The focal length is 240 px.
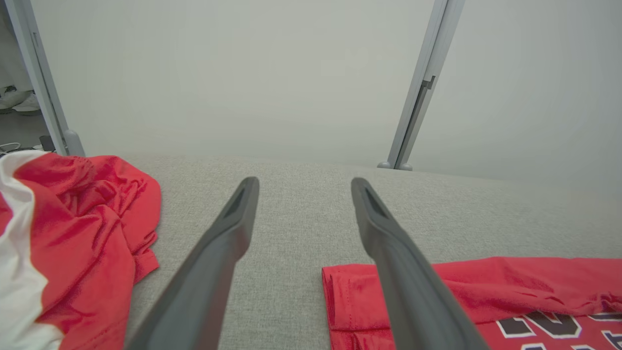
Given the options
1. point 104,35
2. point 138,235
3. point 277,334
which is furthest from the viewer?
point 104,35

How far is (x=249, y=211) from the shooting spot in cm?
9.0

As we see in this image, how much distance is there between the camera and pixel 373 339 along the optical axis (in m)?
0.169

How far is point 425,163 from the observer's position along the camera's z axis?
0.748 m

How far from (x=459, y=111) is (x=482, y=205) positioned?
0.410m

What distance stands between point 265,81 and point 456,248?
1.840 ft

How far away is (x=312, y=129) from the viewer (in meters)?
0.691

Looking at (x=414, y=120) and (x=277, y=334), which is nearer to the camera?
(x=277, y=334)

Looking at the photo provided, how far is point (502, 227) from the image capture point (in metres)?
0.311

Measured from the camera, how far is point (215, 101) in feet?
2.147

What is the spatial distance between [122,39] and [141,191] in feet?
1.711

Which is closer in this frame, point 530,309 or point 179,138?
point 530,309

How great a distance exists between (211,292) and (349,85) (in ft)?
2.099

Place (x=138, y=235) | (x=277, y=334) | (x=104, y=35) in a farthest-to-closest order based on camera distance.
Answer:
(x=104, y=35) > (x=138, y=235) > (x=277, y=334)

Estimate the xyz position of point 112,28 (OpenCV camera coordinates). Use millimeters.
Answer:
(-486, -359, 563)

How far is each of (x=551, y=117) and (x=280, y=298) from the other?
89.7 cm

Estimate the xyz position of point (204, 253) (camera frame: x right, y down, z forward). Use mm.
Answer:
(-31, 23, 70)

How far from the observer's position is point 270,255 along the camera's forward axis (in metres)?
0.238

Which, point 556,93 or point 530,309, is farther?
point 556,93

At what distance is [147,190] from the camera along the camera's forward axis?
0.300 metres

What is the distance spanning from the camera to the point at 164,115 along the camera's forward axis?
0.676m

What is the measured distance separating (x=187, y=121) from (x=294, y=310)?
0.648 meters

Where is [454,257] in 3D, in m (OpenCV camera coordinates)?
(0.153, 0.088, 0.257)
